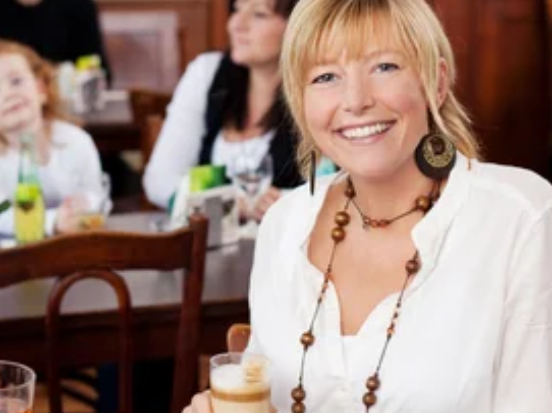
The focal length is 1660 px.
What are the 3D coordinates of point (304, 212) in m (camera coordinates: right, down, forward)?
(0.04, 0.01, 2.25)

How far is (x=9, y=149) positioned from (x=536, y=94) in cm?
408

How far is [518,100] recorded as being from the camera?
24.7 ft

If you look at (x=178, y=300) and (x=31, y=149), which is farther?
(x=31, y=149)

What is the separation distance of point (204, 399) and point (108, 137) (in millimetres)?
3283

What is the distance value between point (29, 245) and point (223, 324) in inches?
21.8

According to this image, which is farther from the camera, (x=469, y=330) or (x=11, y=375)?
(x=469, y=330)

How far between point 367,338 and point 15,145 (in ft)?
6.55

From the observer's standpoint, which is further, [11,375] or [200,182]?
[200,182]

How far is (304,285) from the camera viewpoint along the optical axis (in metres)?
2.18

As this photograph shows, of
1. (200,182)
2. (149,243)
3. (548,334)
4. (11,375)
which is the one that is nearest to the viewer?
(11,375)

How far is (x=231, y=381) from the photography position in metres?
1.86

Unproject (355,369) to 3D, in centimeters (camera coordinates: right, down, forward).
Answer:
(10, 21, 210)

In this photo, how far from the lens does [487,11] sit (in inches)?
291

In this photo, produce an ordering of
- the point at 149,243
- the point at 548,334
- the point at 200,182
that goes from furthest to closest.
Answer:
the point at 200,182 → the point at 149,243 → the point at 548,334

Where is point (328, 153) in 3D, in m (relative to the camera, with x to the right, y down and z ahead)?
(0.07, -0.07, 2.15)

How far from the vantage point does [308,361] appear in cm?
214

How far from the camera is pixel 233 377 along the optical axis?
6.11ft

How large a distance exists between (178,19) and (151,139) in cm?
257

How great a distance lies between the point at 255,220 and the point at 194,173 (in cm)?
18

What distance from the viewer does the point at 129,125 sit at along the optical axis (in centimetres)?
512

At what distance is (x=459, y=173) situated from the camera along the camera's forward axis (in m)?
2.16

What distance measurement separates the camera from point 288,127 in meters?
3.86
